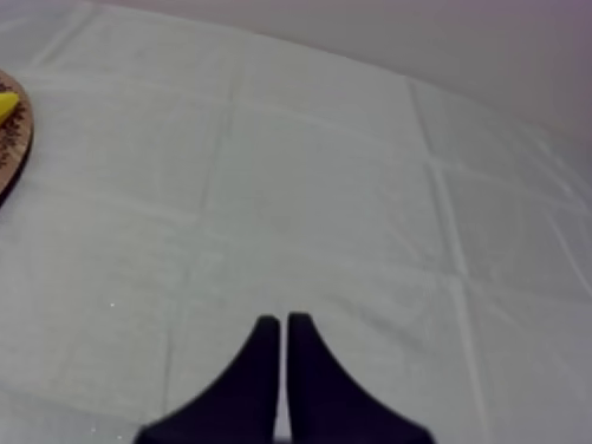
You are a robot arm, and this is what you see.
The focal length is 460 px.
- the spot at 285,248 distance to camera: 34.7 cm
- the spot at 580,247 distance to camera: 45.3 cm
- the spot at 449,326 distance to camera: 33.0 cm
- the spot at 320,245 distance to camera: 35.8 cm
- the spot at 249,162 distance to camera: 40.6 cm
